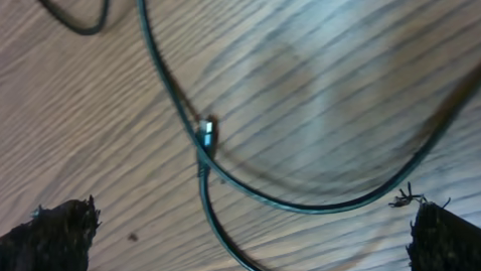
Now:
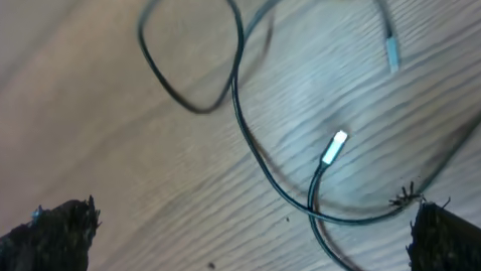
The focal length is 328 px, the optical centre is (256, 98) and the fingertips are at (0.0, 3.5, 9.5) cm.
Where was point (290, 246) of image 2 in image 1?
[228, 216]
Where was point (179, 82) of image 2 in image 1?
out of view
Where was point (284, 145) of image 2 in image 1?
[210, 78]
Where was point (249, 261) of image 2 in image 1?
[177, 233]
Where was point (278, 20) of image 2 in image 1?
out of view
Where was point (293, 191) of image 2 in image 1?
[223, 154]
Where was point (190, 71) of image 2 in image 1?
out of view
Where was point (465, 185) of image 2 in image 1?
out of view
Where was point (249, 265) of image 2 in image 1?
[177, 238]
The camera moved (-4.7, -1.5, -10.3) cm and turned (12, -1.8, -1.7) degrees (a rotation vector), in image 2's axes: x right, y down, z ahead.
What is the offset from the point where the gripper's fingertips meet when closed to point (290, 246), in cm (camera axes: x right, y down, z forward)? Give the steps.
Match in image 1: (228, 216)
Lens distortion: small
Corrected for the turn = (228, 216) rotated by (-12, 1.8, 1.7) degrees = (231, 300)
Parallax in x = 231 − 290 = -59 px
Pixels from centre = 231 − 256 = -25 px
Depth = (focal length × move right − pixels from centre × move ahead) ÷ parallax = (328 × (-4.7) − (-25) × (-10.3)) ÷ (-59) = (-1541.6 − 257.5) ÷ (-59) = -1799.1 ÷ (-59) = 30.5 cm
Right of the camera = (x − centre x) × depth ÷ focal length = (290 − 256) × 30.5 ÷ 328 = 3.2 cm
Down from the camera = (y − centre y) × depth ÷ focal length = (246 − 98) × 30.5 ÷ 328 = 13.8 cm
Offset = (right, down, depth) − fingertips = (3.2, 13.8, 30.5) − (0.0, 3.5, 9.5) = (3.2, 10.3, 21.0) cm
Between the fingers? no
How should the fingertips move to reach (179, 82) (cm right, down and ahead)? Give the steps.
Match in image 1: out of view, so can't triangulate
Depth by eye ≈ 33.6 cm
Right of the camera = (x − centre x) × depth ÷ focal length = (179 − 256) × 33.6 ÷ 328 = -7.9 cm
Down from the camera = (y − centre y) × depth ÷ focal length = (82 − 98) × 33.6 ÷ 328 = -1.6 cm
Offset = (right, down, depth) − fingertips = (-7.9, -1.6, 33.6) − (0.0, 3.5, 9.5) = (-7.9, -5.1, 24.1) cm
Between the fingers? no
